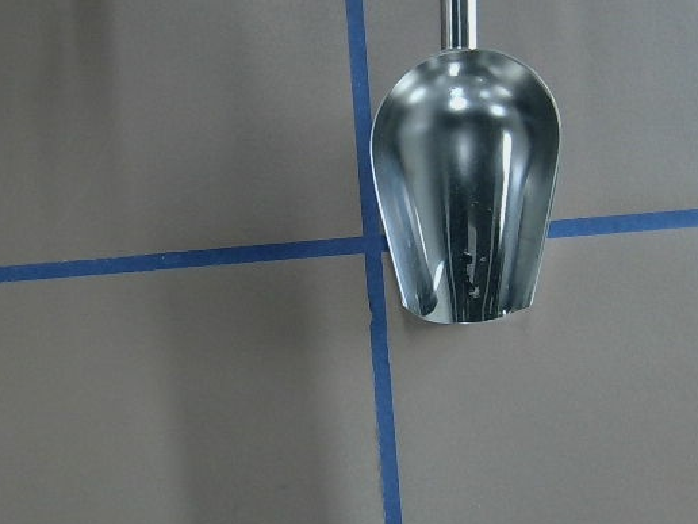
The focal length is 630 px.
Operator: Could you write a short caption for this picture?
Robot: A shiny metal scoop rests on a grey surface marked with crossing blue lines.
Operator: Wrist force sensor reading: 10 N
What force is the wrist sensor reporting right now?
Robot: The wrist sensor is reporting 10 N.
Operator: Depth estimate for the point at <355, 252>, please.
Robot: That's 14.5 inches.
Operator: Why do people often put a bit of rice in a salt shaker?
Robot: The rice soaks up moisture so the salt doesn't clump.
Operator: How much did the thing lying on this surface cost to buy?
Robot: Can't tell from the photo.
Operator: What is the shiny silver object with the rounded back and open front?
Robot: A metal scoop.
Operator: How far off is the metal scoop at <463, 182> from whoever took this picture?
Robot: Close to 13.0 inches.
